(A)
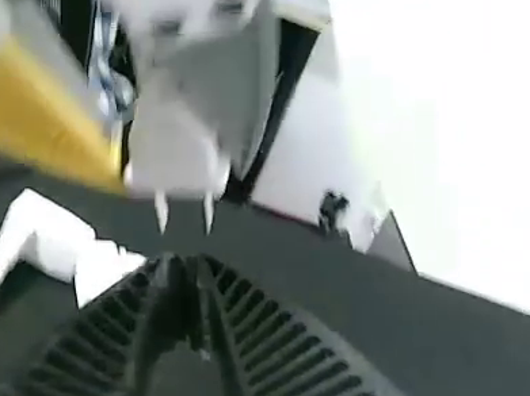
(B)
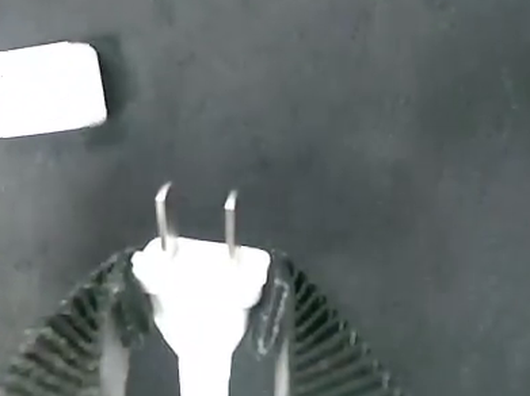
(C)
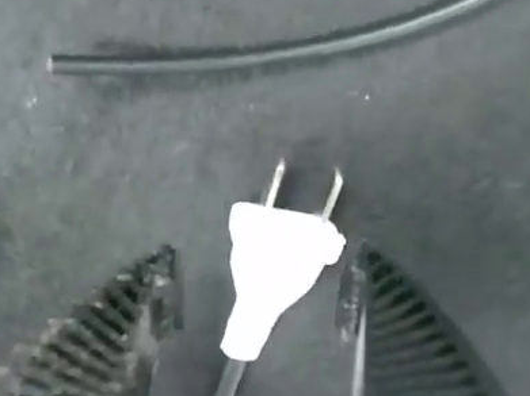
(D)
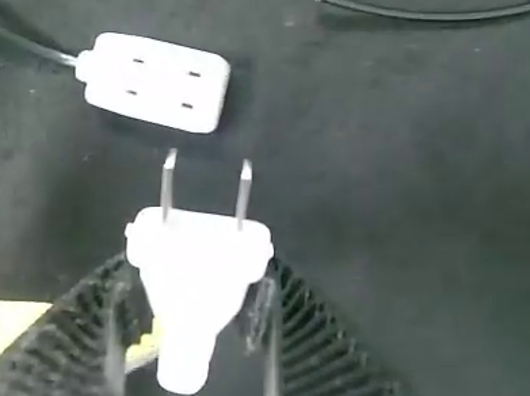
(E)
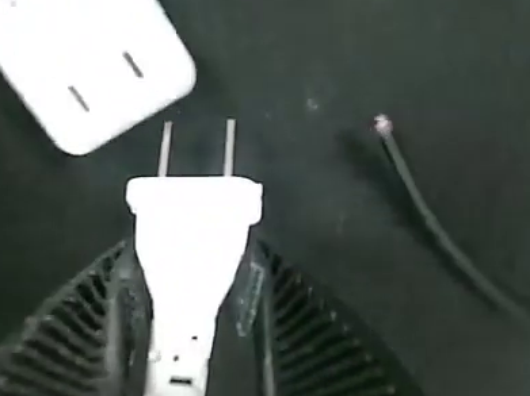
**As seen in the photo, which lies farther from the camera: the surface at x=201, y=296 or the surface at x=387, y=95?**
The surface at x=387, y=95

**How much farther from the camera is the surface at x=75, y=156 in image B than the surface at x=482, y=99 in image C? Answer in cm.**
10.9 cm

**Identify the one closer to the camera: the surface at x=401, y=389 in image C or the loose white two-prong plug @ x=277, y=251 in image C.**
The surface at x=401, y=389 in image C

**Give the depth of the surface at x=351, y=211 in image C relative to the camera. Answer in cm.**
14.4 cm

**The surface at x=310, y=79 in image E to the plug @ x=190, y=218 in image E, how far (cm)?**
4.9 cm

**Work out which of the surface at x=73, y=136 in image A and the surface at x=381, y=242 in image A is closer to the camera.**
The surface at x=73, y=136 in image A

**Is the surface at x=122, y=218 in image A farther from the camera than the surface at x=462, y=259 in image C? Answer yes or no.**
Yes

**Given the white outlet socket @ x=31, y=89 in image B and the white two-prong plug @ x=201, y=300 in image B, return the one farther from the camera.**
The white outlet socket

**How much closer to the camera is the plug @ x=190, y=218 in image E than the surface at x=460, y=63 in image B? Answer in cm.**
10.7 cm

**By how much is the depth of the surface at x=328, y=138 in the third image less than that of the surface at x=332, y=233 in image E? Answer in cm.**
2.1 cm

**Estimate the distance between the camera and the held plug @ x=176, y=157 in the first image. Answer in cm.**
13.5 cm

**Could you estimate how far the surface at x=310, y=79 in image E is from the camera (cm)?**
14.2 cm

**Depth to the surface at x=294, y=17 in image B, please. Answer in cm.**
22.1 cm

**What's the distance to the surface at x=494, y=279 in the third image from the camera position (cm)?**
14.9 cm

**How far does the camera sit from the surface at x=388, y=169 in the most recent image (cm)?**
15.4 cm

